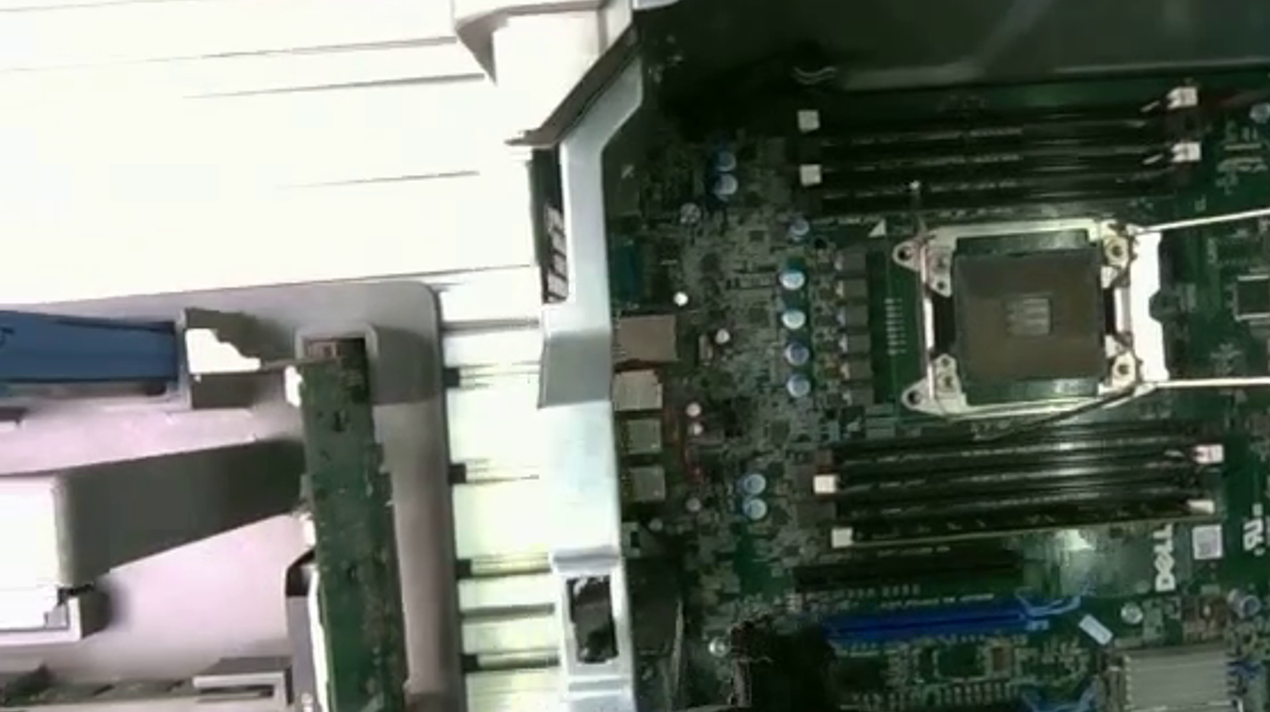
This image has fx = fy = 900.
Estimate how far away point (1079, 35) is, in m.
0.312
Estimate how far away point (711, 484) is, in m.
0.353
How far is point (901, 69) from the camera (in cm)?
34.0
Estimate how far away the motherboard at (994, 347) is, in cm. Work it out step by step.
True span ≈ 24.7 cm
Endpoints: (987, 89), (1006, 709)
Span in the image = sqrt((1006 - 987)^2 + (709 - 89)^2) = 620 px
Distance from the camera = focal length * true span / span in the image = 900 * 24.7 / 620 = 35.9 cm
